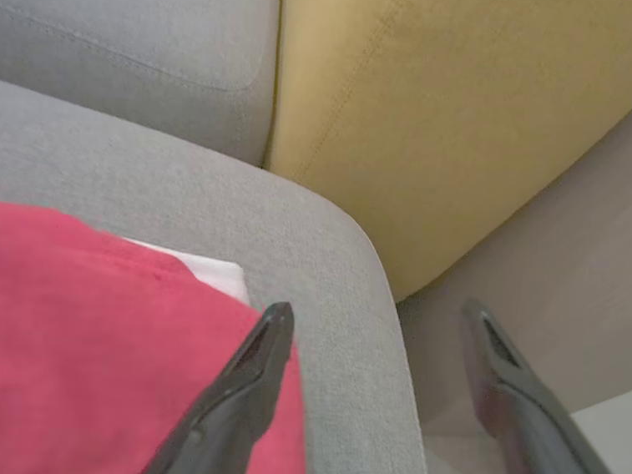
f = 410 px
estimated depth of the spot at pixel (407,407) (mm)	283
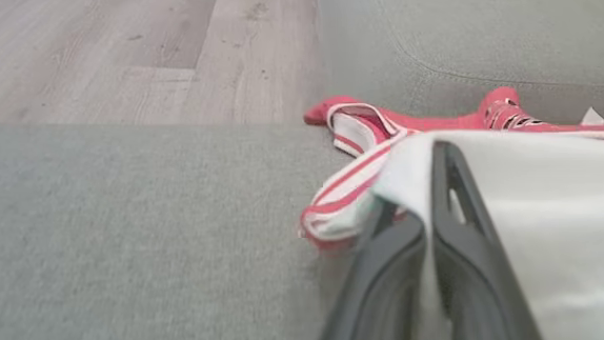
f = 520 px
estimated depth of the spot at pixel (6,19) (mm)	1305
